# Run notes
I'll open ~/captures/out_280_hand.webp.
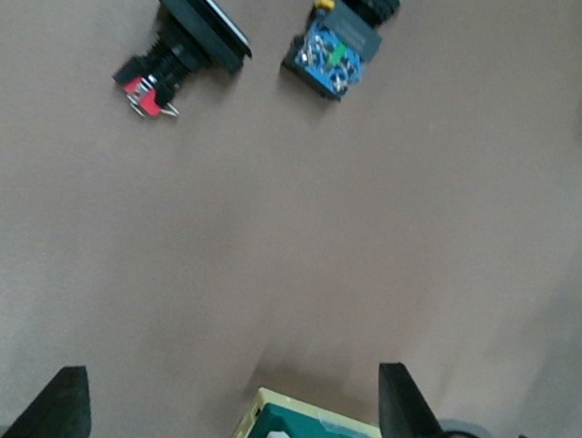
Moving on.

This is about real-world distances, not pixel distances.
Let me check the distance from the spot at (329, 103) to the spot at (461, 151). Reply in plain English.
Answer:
Going straight from the spot at (329, 103) to the spot at (461, 151) covers 9.4 cm.
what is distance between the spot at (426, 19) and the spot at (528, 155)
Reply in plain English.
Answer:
The straight-line distance between the spot at (426, 19) and the spot at (528, 155) is 11.6 cm.
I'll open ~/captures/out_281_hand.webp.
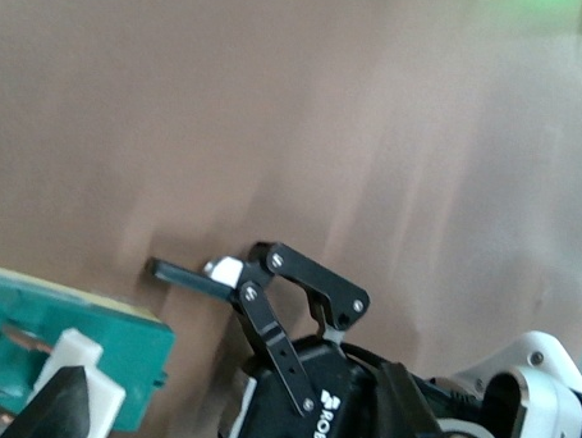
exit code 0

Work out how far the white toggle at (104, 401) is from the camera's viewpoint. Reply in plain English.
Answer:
By my estimate, the white toggle at (104, 401) is 15.6 cm from the camera.
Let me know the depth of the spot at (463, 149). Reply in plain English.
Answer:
The spot at (463, 149) lies at roughly 37.1 cm from the camera.
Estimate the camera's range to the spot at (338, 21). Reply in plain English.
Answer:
From the viewpoint of this photo, the spot at (338, 21) is 27.1 cm away.
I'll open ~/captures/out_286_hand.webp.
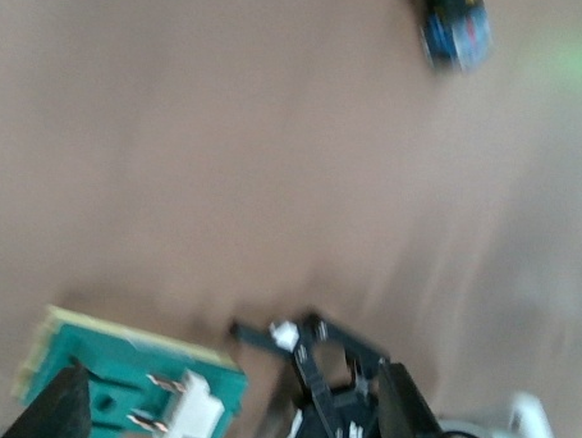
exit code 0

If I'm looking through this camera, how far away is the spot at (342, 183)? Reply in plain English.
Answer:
The spot at (342, 183) lies at roughly 33.9 cm from the camera.
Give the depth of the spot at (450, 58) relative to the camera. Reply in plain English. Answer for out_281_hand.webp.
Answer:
From where the picture was taken, the spot at (450, 58) is about 34.2 cm away.
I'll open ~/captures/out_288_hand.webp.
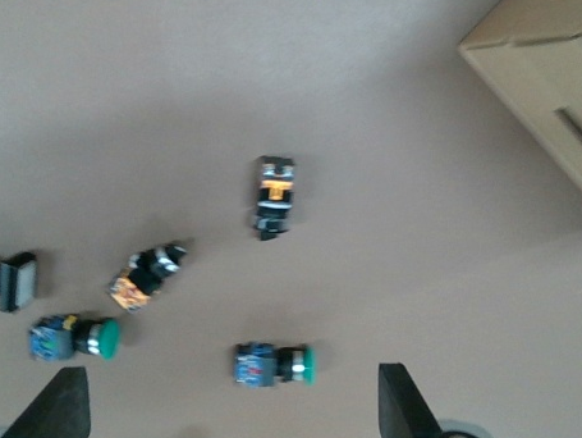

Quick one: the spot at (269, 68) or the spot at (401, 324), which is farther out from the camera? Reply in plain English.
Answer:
Of the spot at (401, 324) and the spot at (269, 68), the one with the larger depth is the spot at (401, 324).
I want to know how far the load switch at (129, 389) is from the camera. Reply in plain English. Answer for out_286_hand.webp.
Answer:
The camera sees the load switch at (129, 389) at a depth of 24.3 cm.
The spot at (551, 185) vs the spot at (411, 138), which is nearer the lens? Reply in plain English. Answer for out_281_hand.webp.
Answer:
Measured from the camera, the closer of the spot at (551, 185) and the spot at (411, 138) is the spot at (411, 138).
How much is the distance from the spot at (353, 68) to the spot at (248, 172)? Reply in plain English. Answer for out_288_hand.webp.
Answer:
Measured point to point, the spot at (353, 68) and the spot at (248, 172) are 13.6 cm apart.
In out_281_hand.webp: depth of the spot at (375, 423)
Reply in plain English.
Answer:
By my estimate, the spot at (375, 423) is 24.0 cm from the camera.
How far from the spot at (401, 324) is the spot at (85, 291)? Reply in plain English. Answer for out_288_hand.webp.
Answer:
The real-world distance between the spot at (85, 291) and the spot at (401, 324) is approximately 32.3 cm.
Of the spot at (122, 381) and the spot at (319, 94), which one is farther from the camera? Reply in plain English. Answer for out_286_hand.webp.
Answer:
In terms of distance to the camera, between the spot at (319, 94) and the spot at (122, 381) the larger belongs to the spot at (319, 94).
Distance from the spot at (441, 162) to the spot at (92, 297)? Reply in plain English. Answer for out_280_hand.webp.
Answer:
Going straight from the spot at (92, 297) to the spot at (441, 162) covers 22.1 cm.
